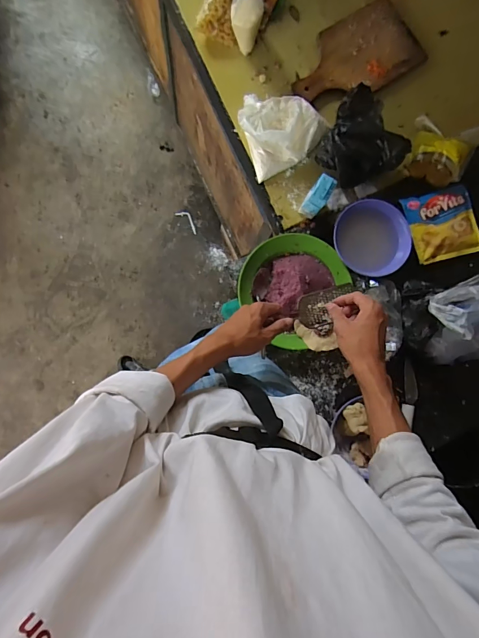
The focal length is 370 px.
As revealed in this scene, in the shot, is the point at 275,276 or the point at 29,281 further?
the point at 29,281

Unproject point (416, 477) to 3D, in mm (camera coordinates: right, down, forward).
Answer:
(196, 176, 406)

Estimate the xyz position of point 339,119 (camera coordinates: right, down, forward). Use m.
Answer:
(0.198, -0.395, 0.726)

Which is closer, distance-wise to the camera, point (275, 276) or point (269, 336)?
point (269, 336)

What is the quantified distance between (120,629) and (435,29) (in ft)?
3.78

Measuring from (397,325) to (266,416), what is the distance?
375 millimetres

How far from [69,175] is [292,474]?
1452 mm

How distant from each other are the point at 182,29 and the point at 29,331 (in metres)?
1.11

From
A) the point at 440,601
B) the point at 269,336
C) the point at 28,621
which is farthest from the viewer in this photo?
the point at 269,336

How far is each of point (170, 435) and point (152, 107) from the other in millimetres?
1474

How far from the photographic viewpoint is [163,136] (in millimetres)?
1471

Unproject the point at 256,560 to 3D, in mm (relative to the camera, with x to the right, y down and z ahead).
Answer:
(10, 147, 223)

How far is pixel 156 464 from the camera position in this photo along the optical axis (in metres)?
0.33

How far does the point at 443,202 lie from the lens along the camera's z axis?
74.1 centimetres

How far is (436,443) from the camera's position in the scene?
0.73 metres

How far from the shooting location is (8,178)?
4.537ft

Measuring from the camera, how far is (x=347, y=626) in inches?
8.39

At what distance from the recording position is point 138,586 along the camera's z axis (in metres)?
0.24

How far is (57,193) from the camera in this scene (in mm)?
1394

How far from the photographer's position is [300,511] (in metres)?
0.31

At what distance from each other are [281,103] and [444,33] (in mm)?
440

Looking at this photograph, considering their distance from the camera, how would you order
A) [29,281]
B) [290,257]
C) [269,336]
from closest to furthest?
[269,336] → [290,257] → [29,281]

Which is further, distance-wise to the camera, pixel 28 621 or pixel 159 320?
pixel 159 320
